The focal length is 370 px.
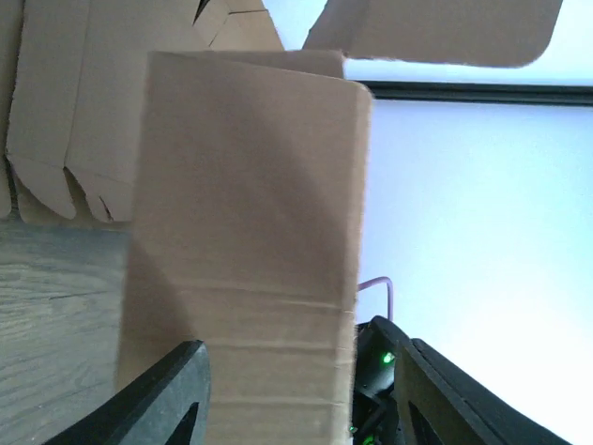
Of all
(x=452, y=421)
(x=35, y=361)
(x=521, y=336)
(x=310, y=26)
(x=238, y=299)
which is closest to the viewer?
(x=452, y=421)

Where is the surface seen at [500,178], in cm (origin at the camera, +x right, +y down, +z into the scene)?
(40.4, -8.6, 71.9)

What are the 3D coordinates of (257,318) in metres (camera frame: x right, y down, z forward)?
(-0.011, 0.026, 0.099)

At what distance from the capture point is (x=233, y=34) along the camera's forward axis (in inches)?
24.62

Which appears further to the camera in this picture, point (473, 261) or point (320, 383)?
point (473, 261)

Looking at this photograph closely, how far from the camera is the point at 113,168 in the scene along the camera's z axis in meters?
0.402

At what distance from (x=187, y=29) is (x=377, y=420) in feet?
1.786

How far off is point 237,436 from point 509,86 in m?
0.817

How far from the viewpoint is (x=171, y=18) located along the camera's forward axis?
479mm

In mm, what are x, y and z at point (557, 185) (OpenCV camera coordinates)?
(499, -71, 690)

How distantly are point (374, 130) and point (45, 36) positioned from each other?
0.612 m

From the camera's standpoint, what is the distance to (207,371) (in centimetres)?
9.6

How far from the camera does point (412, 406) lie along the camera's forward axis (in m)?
0.083

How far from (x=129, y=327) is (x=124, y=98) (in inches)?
15.11

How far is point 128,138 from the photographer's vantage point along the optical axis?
0.422 metres

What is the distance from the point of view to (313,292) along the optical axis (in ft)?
0.330

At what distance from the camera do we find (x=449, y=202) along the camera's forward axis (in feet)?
2.426

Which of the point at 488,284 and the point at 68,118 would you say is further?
the point at 488,284

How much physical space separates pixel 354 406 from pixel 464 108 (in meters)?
0.639

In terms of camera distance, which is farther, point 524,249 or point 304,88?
point 524,249

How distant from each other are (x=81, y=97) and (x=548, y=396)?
33.64 inches

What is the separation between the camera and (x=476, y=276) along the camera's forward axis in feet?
2.336

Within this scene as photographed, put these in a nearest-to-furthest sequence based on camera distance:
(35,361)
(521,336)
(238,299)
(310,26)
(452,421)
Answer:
1. (452,421)
2. (238,299)
3. (35,361)
4. (310,26)
5. (521,336)
